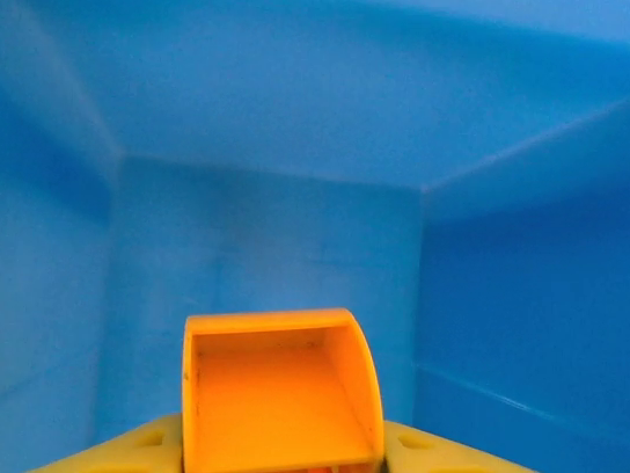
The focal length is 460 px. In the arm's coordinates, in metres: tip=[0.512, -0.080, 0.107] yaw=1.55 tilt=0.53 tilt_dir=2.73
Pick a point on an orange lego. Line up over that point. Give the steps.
Orange lego: at (280, 419)
Spot straight below the gripper: (282, 443)
Error right in the image ≈ -0.002 m
Error up in the image ≈ 0.008 m
Image right, in the arm's axes = (cos(yaw), sin(yaw)) = (cos(1.55), sin(1.55)) = (0.021, 1.000)
Image up, in the arm's axes = (-sin(yaw), cos(yaw)) = (-1.000, 0.021)
Move = error right × image right + error up × image up = -0.002 × (0.021, 1.000) + 0.008 × (-1.000, 0.021) = (-0.008, -0.002) m
Goal = tip + move = (0.512, -0.080) + (-0.008, -0.002) = (0.504, -0.082) m
Distance to move = √((-0.008)² + (-0.002)²) = 0.008 m
Lined up already (within 0.02 m)? 0.008 < 0.02, so yes
